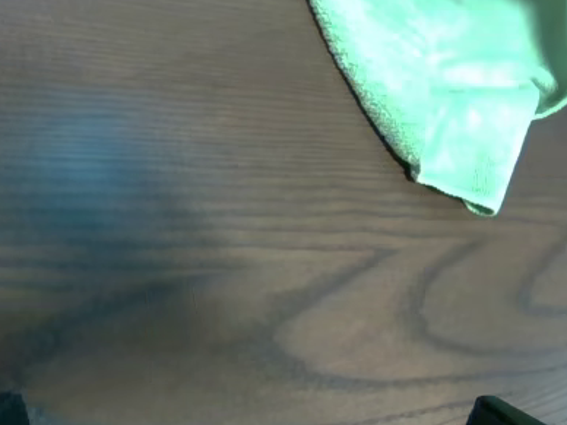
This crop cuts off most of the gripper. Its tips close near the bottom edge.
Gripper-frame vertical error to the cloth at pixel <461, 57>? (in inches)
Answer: 1.9 in up
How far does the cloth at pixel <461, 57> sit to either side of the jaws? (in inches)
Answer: 5.9 in right
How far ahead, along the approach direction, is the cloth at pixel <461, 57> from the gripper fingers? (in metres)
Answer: Approx. 0.276 m
